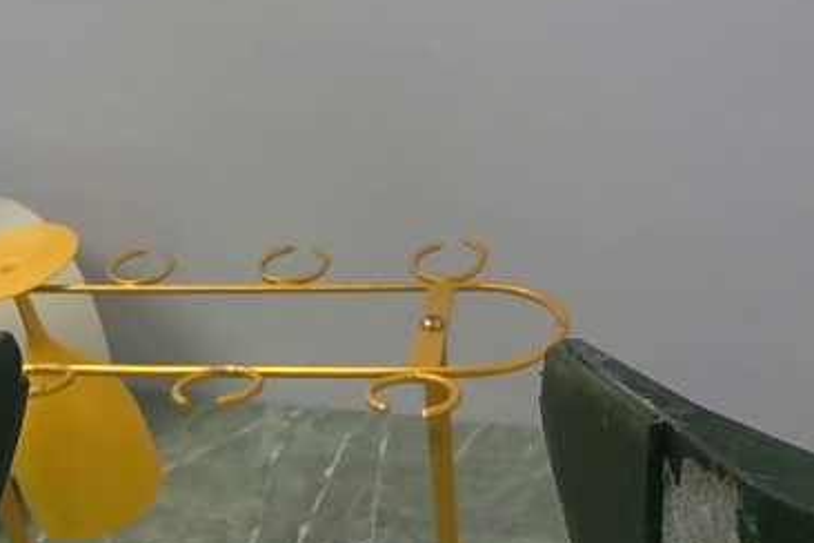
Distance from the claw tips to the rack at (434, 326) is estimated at 216 mm.
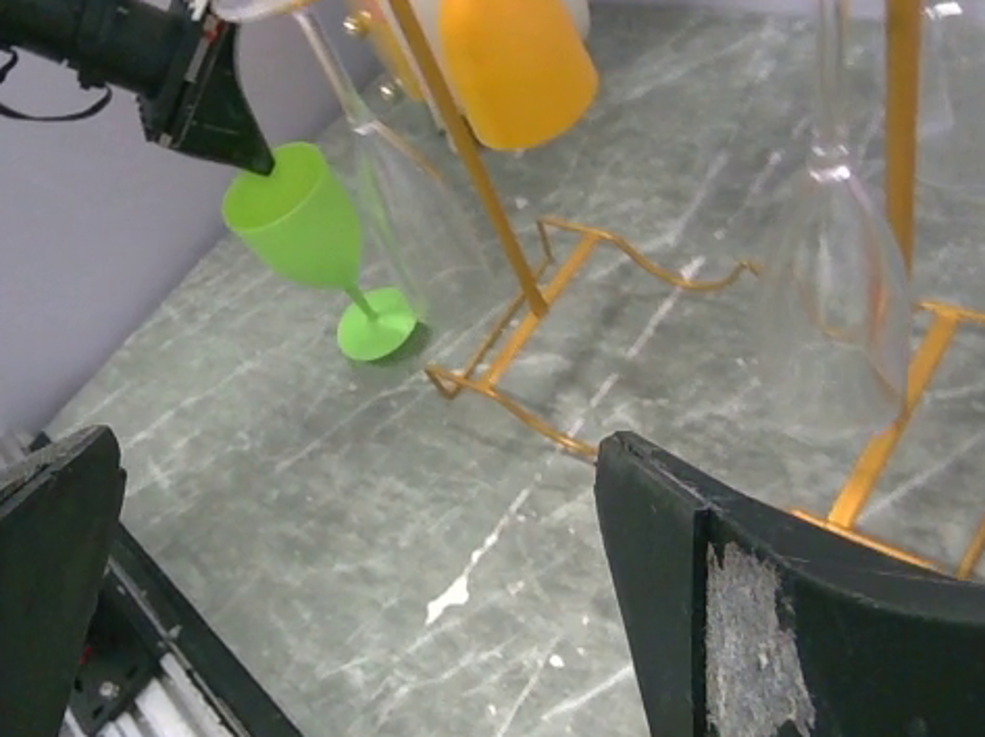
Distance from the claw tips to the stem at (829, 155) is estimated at 201 mm.
